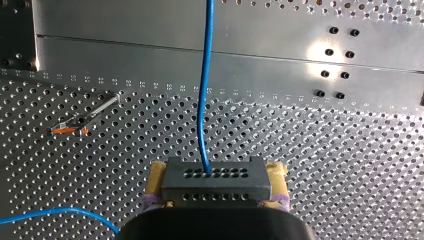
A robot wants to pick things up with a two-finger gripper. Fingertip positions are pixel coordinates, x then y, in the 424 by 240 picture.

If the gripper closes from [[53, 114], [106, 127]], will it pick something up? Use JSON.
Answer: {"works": true}

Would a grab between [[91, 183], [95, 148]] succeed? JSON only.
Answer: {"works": false, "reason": "misses"}

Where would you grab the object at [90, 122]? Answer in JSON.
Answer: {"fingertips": [[69, 140], [90, 104]]}

